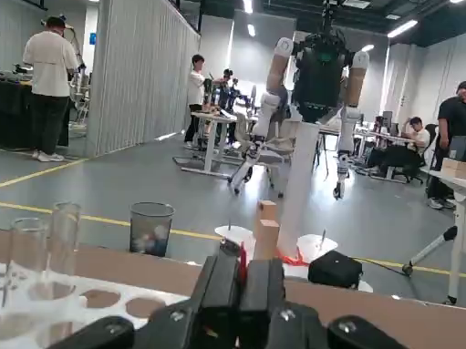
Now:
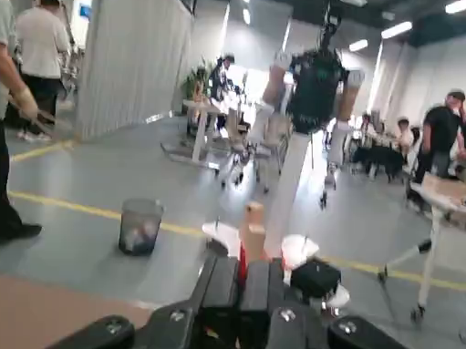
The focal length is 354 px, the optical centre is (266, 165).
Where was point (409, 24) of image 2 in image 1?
[414, 22]
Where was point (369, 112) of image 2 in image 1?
[381, 115]
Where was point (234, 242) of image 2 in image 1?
[248, 242]
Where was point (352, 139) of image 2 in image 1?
[366, 144]
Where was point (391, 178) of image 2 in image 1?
[409, 179]
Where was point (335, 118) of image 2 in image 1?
[343, 105]
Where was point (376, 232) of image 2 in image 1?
[397, 230]
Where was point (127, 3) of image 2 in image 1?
[132, 22]
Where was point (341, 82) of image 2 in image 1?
[346, 66]
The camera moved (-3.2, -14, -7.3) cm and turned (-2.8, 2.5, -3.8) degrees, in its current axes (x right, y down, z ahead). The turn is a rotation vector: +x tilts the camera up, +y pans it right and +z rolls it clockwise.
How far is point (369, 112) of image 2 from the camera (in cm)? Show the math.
In image 1: (381, 115)
Lens distortion: small
With the camera's turn undone = (381, 115) rotated by (2.8, -2.5, 3.8) degrees = (369, 105)
Parallax in y = 105 - 112 = -7 px, too small to triangulate
Depth: about 699.4 cm
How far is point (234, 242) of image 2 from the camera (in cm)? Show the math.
In image 1: (248, 242)
Lens distortion: small
With the camera's turn undone = (248, 242) rotated by (2.8, -2.5, 3.8) degrees = (228, 222)
Parallax in y = 222 - 242 = -20 px
Pixels from centre = 222 - 165 = 57 px
Depth = (focal length * move down - pixels from centre * move ahead) / parallax = (354 * (-14) - 57 * (-7.3)) / (-20) = (-4956 - (-416.1)) / (-20) = -4539.9 / (-20) = 227.0 cm
